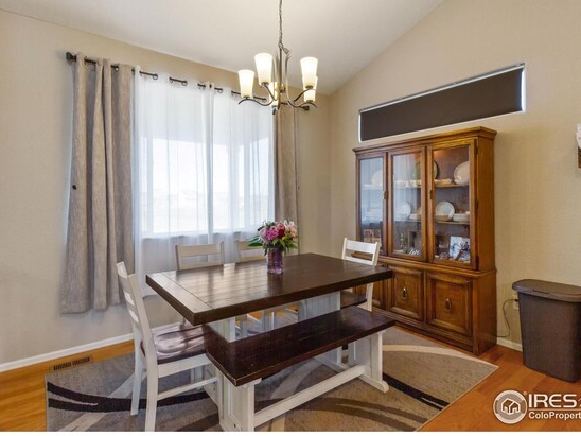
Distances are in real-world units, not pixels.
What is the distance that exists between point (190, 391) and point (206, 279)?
2.49 ft

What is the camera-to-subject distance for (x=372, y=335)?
215 cm

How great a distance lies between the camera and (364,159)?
362cm

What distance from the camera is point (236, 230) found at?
344 cm

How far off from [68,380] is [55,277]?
798mm

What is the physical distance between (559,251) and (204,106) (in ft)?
10.9

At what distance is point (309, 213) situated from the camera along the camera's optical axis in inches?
164

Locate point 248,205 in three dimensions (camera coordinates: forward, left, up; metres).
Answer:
(3.49, 0.46, 0.14)

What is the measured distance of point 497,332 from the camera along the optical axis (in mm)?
2859

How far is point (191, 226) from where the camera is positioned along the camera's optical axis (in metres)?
3.12

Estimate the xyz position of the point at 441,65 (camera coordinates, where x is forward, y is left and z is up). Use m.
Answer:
(3.18, -1.48, 1.50)

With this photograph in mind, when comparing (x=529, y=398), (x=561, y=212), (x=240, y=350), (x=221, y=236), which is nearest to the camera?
(x=240, y=350)

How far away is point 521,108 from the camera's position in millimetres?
2721

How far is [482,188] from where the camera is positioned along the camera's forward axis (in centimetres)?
271

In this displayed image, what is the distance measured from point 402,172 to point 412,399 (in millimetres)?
2034

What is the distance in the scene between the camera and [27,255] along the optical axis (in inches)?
95.0

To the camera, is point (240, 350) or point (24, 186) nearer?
point (240, 350)

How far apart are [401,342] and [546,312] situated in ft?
3.55

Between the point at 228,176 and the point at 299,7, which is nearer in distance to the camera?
the point at 299,7

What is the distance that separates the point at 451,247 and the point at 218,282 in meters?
2.10

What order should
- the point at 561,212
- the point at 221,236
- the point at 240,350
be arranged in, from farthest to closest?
the point at 221,236, the point at 561,212, the point at 240,350

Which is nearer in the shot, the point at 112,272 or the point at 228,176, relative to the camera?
the point at 112,272

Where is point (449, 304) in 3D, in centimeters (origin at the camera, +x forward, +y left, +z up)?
(283, -138, -76)
